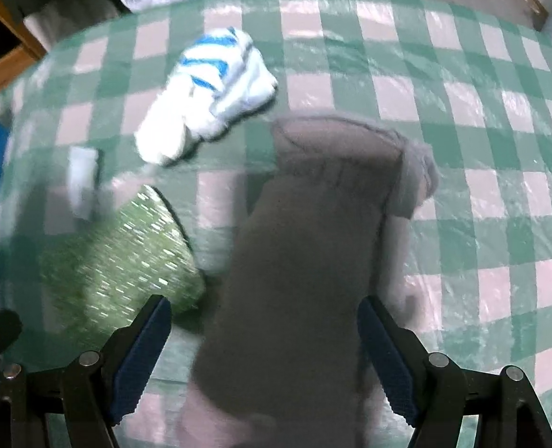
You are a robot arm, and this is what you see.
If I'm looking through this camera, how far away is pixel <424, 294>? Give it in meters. Looks like 0.156 m.
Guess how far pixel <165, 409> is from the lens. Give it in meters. Roughly 0.143 m.
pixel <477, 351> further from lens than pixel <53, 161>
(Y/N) N
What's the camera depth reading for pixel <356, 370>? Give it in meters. Roughly 0.125 m from the viewpoint.
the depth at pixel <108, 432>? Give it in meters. Looks like 0.047 m.
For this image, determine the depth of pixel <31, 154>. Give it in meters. Depth: 0.167 m.
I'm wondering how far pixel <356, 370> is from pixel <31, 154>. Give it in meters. Just about 0.268 m.
